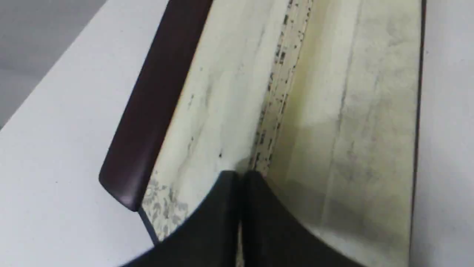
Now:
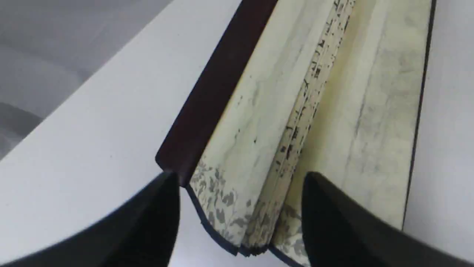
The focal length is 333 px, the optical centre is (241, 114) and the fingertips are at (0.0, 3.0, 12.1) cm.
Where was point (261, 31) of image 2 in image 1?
[207, 14]
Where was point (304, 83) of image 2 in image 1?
[270, 75]
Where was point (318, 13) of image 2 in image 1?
out of view
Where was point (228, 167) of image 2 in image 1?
[183, 187]
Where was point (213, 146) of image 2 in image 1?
[165, 159]
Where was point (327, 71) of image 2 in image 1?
[295, 52]
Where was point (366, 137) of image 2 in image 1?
[352, 133]
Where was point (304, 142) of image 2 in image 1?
[273, 146]
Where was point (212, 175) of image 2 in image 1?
[166, 196]
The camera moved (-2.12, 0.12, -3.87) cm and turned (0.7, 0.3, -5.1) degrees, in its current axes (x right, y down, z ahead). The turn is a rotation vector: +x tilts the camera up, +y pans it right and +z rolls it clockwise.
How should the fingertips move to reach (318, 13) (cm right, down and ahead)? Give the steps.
Same point in image 1: out of view, so can't triangulate
Depth ≈ 16.6 cm
Right of the camera = (x - centre x) · depth / focal length = (318 - 241) · 16.6 / 333 = 3.8 cm
Down from the camera = (y - centre y) · depth / focal length = (13 - 114) · 16.6 / 333 = -5.0 cm
Offset = (right, down, depth) - fingertips = (3.8, -5.0, 16.6) - (0.0, 3.0, 12.1) = (3.8, -8.0, 4.5) cm
Would closing now pinch that exact spot? no
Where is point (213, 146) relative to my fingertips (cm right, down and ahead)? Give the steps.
Same point in image 1: (165, 159)
Lens distortion: small
With the camera's turn undone = (165, 159) rotated by (-0.7, -0.3, 5.1) degrees = (159, 156)
Parallax in x = 159 - 213 = -54 px
Pixels from centre = 159 - 241 = -82 px
Depth = (focal length · move right - pixels from centre · move ahead) / parallax = (333 · (-2.12) - (-82) · (-3.87)) / (-54) = (-705.96 - 317.34) / (-54) = -1023.3 / (-54) = 18.9 cm
Right of the camera = (x - centre x) · depth / focal length = (213 - 241) · 18.9 / 333 = -1.6 cm
Down from the camera = (y - centre y) · depth / focal length = (146 - 114) · 18.9 / 333 = 1.8 cm
Offset = (right, down, depth) - fingertips = (-1.6, 1.8, 18.9) - (0.0, 3.0, 12.1) = (-1.6, -1.2, 6.8) cm
Would closing now pinch that exact spot? no
